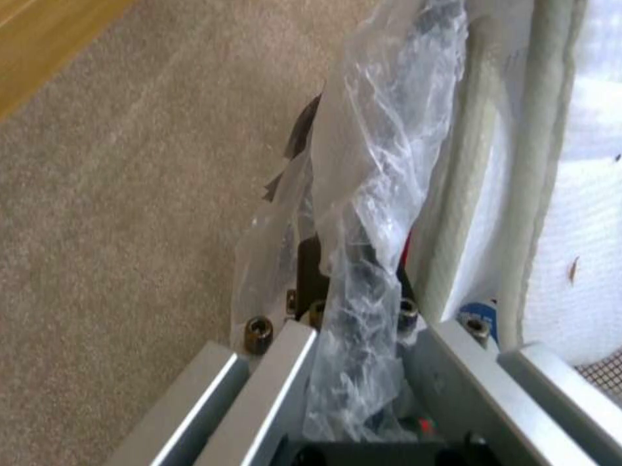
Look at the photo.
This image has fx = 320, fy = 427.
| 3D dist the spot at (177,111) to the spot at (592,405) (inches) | 21.0 |
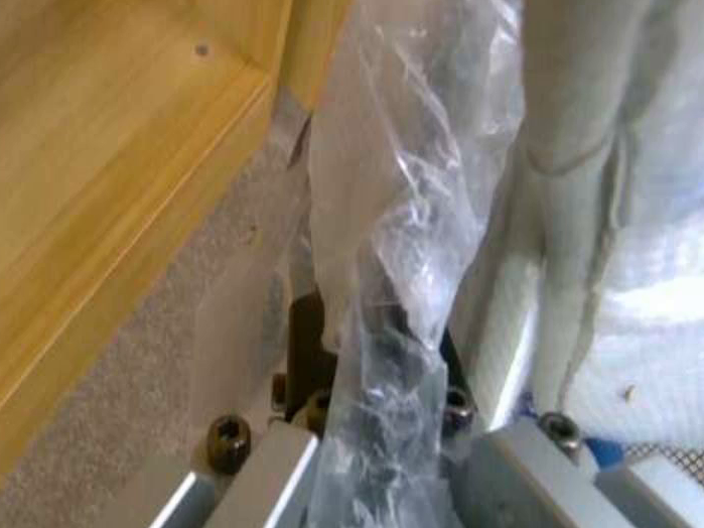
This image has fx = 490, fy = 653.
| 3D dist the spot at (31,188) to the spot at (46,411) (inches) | 5.9 |
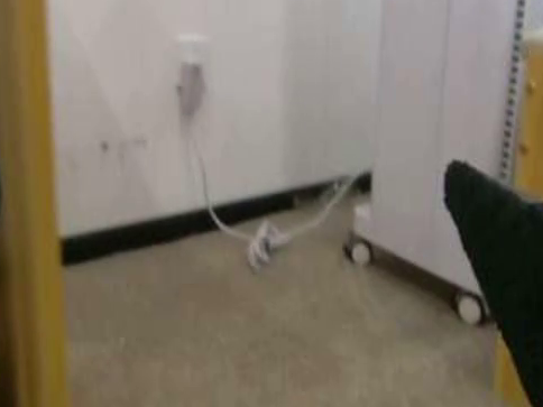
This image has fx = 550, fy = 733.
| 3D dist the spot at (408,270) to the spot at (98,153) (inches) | 29.1 |
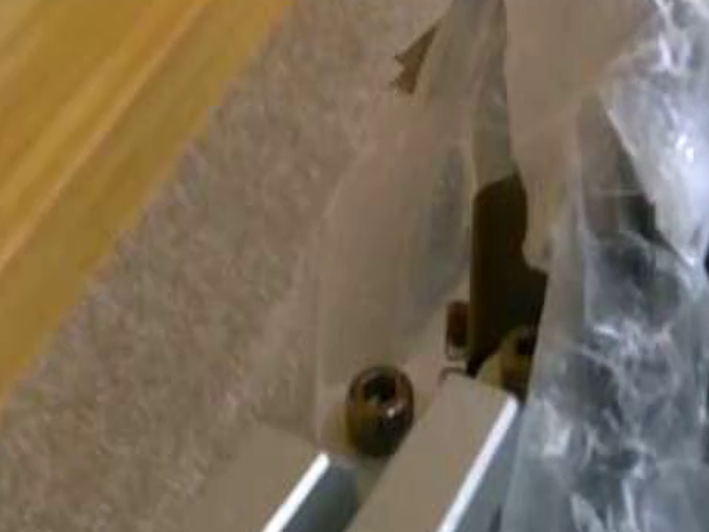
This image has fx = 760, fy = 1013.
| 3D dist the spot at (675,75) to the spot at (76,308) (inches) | 17.1 |
